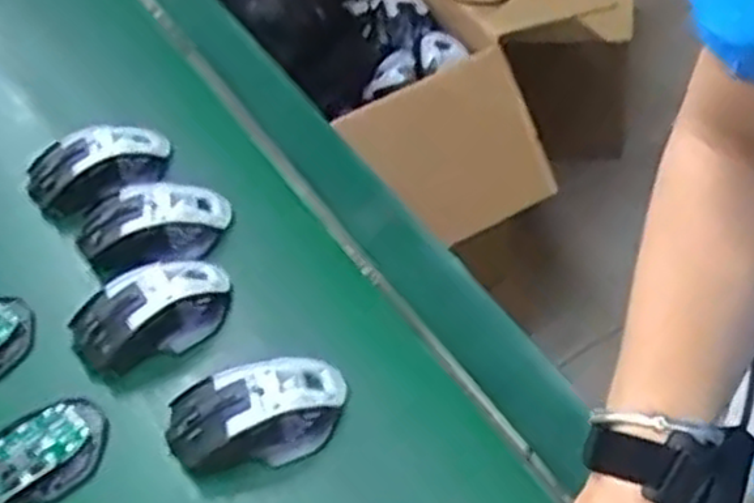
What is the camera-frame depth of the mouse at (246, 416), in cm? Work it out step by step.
Edges: (165, 433), (346, 400)
Physical size parallel to the image plane ≈ 11.9 cm
Apparent size = √((346 - 165)² + (433 - 400)²) = 184 px
Focal length ≈ 910 px
Depth = focal length · physical size / apparent size = 910 · 11.9 / 184 = 58.9 cm
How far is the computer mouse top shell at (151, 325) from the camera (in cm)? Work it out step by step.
Edges: (72, 341), (232, 286)
Physical size parallel to the image plane ≈ 12.0 cm
Apparent size = √((232 - 72)² + (341 - 286)²) = 169 px
Depth = focal length · physical size / apparent size = 910 · 12.0 / 169 = 64.6 cm
